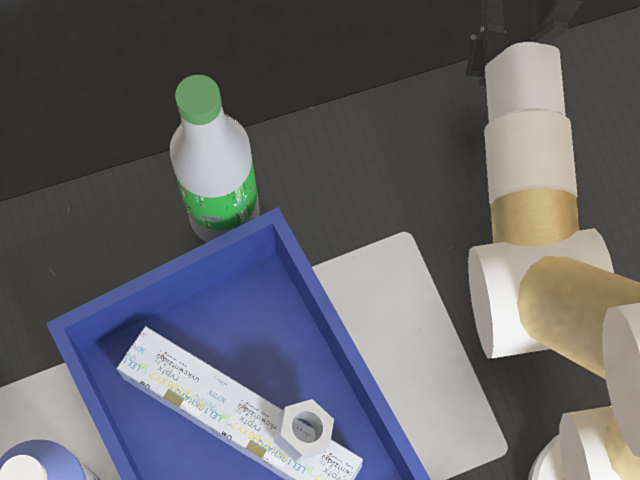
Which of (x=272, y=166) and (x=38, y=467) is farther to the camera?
(x=272, y=166)

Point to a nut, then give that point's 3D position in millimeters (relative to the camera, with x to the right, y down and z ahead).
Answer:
[314,419], at (-4, 137, 973)

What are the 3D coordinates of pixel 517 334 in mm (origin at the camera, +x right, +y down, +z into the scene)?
(139, 67, 900)

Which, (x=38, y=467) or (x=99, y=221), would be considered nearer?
(x=38, y=467)

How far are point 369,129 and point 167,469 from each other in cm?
33.7

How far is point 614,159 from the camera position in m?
1.10

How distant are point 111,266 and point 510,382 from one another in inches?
13.54

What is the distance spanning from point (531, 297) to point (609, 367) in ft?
0.50

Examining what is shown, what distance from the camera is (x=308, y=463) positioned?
3.192 feet

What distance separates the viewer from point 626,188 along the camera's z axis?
109.0cm

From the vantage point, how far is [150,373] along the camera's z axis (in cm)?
99.7

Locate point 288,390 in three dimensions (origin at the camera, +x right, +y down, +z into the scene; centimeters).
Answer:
(-2.5, 12.2, 103.2)

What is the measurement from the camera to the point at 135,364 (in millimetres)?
999

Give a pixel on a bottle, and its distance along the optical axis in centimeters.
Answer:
(212, 161), 92.6 centimeters

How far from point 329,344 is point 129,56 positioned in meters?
0.68

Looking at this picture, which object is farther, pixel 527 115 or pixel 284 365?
pixel 284 365

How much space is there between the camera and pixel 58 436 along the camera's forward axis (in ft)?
3.36

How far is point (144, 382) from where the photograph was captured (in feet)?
3.26

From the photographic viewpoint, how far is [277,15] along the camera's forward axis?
1.60m
